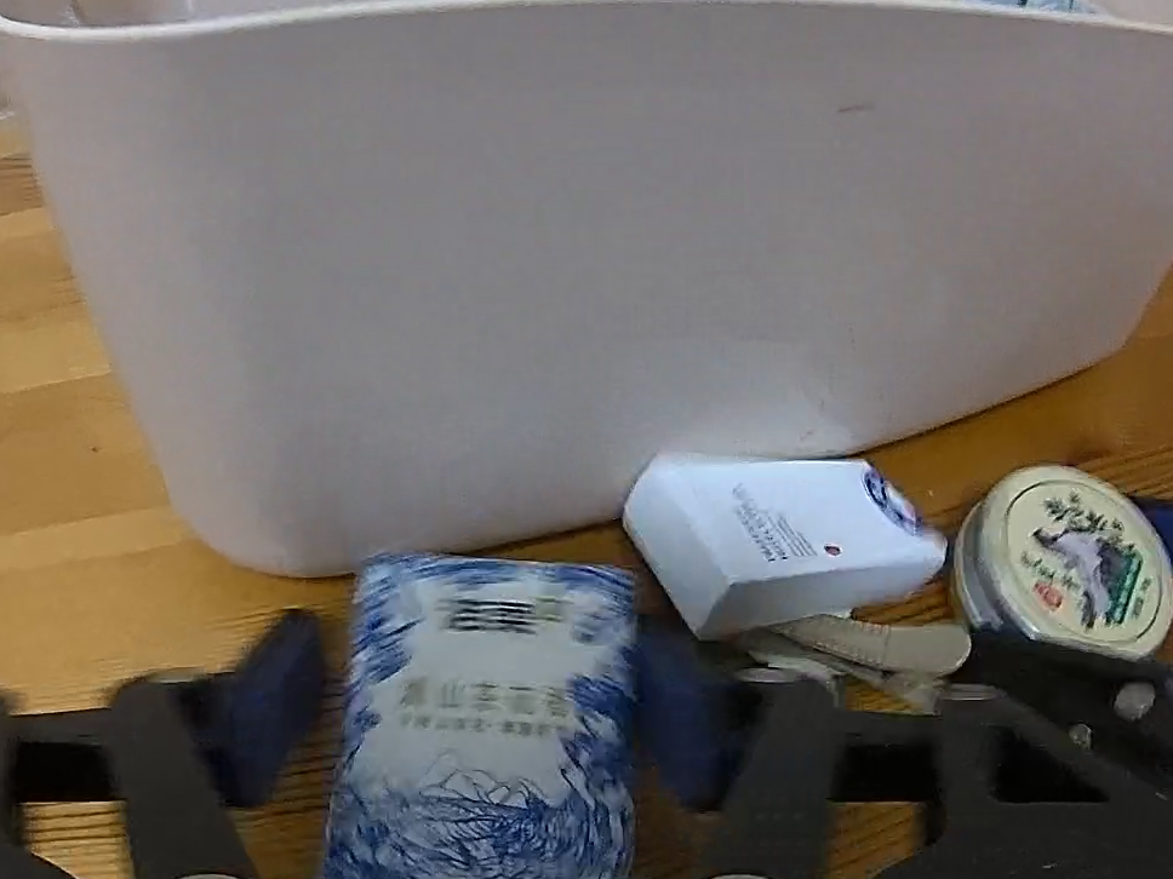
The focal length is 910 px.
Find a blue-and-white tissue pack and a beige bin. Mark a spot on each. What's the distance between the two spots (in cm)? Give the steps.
Blue-and-white tissue pack: at (487, 705), depth ≈ 12.9 cm
Beige bin: at (474, 159), depth ≈ 10.3 cm
Offset in the image plane ≈ 7.3 cm
Depth offset = 12.9 - 10.3 = 2.6 cm
Straight-line distance = √(offset in the image plane² + depth offset²) = √(7.3² + 2.6²) = 7.7 cm
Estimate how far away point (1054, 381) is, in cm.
22.4
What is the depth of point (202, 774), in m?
0.080
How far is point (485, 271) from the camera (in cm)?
11.8
